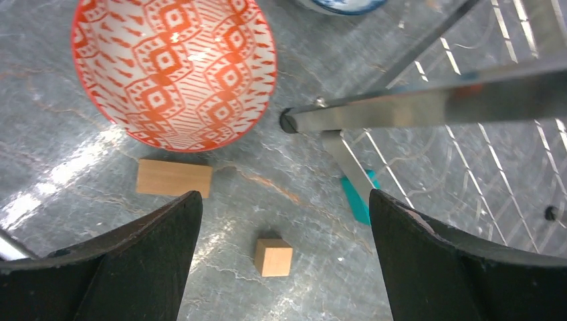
xyz of the wooden bar relative to the camera, in cm, axes x right, y down, z forward.
(-8.2, 1.2, 20.8)
